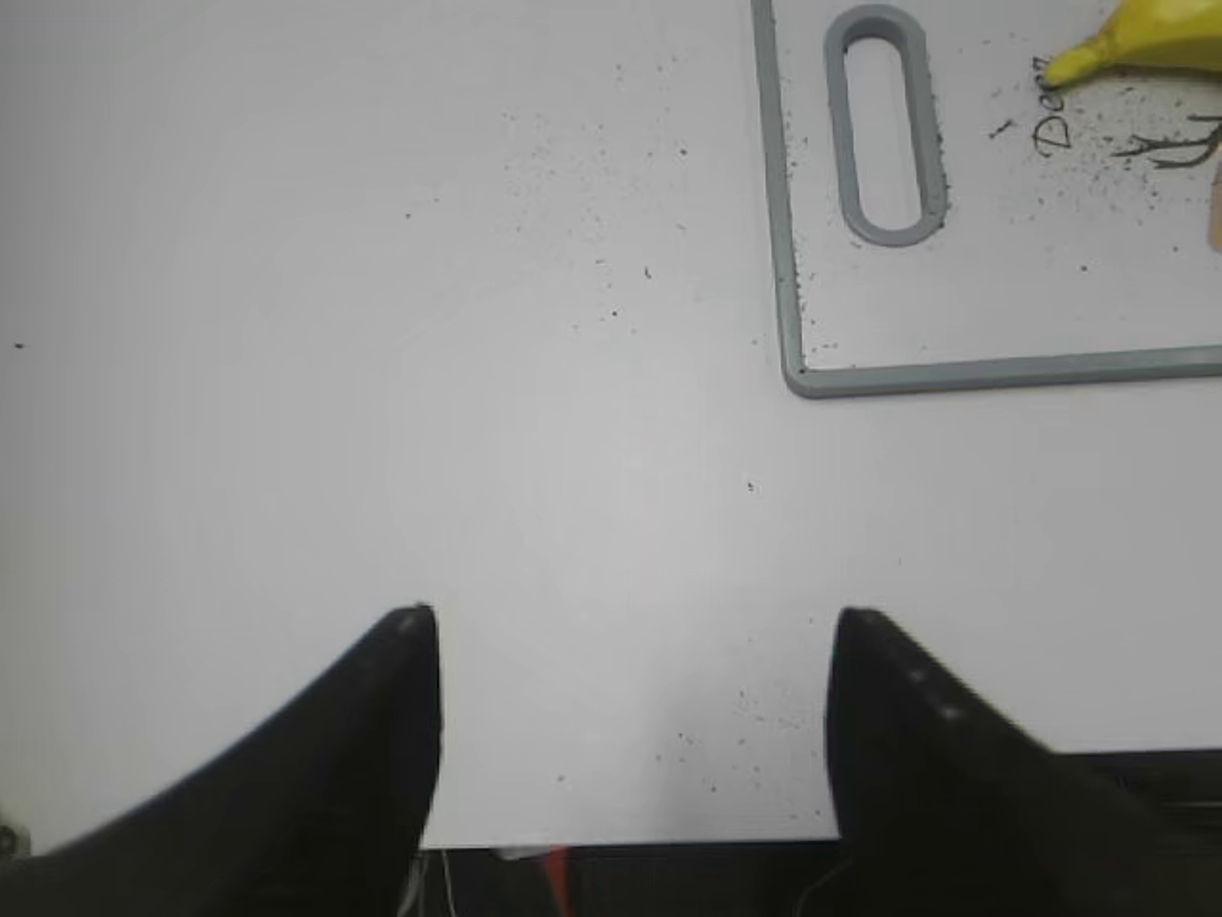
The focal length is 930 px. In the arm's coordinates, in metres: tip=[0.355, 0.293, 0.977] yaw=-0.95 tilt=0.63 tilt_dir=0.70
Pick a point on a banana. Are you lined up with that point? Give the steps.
Banana: pixel (1148, 33)
Where the gripper would land, going straight down: (659, 689)
Error right in the picture ≈ 0.187 m
Error up in the picture ≈ 0.243 m
Picture right, in the arm's axes = (cos(yaw), sin(yaw)) = (cos(-0.95), sin(-0.95)) = (0.582, -0.813)
Picture up, in the arm's axes = (-sin(yaw), cos(yaw)) = (0.813, 0.582)
Move = error right × picture right + error up × picture up = 0.187 × (0.582, -0.813) + 0.243 × (0.813, 0.582) = (0.306, -0.011) m
Target = tip + move = (0.355, 0.293) + (0.306, -0.011) = (0.661, 0.282) m
Length of the move = √(0.306² + (-0.011)²) = 0.306 m
Lined up (within 0.02 m)? 0.306 ≥ 0.02, so no
